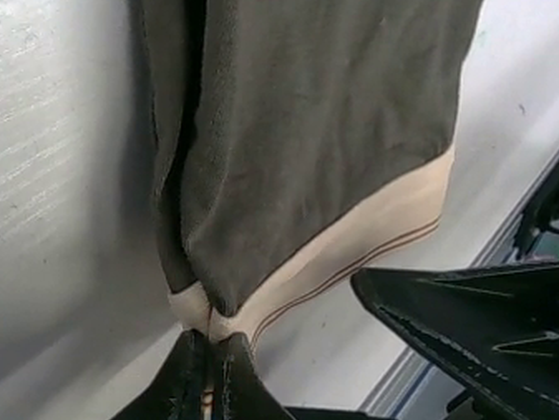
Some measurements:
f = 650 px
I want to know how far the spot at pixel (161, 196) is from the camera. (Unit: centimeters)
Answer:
Around 13.7cm.
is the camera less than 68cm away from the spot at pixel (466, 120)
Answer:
Yes
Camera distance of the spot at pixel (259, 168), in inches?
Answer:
Estimated at 6.1in.
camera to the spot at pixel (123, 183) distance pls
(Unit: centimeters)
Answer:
The spot at pixel (123, 183) sits about 14.2cm away.
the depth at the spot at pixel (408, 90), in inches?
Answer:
About 7.9in.
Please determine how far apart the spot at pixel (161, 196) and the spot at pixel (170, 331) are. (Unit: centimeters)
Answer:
Somewhere around 6.0cm.
